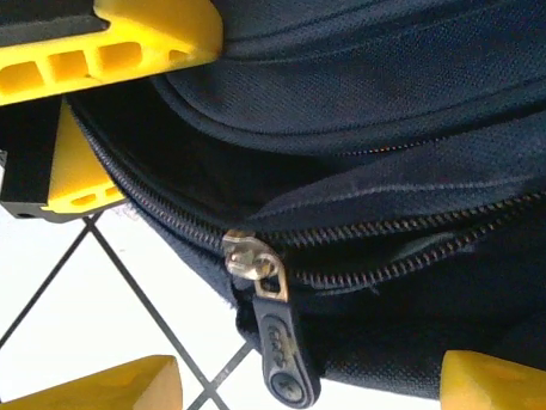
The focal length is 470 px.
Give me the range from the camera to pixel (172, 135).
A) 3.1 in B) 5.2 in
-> B) 5.2 in
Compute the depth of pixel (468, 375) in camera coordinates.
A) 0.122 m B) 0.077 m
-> B) 0.077 m
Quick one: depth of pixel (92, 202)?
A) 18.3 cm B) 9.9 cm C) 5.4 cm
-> A) 18.3 cm
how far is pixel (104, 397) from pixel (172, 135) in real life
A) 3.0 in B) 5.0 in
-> A) 3.0 in
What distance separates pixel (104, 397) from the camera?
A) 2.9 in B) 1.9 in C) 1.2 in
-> A) 2.9 in
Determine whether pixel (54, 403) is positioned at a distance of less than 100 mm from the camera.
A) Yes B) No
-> A) Yes
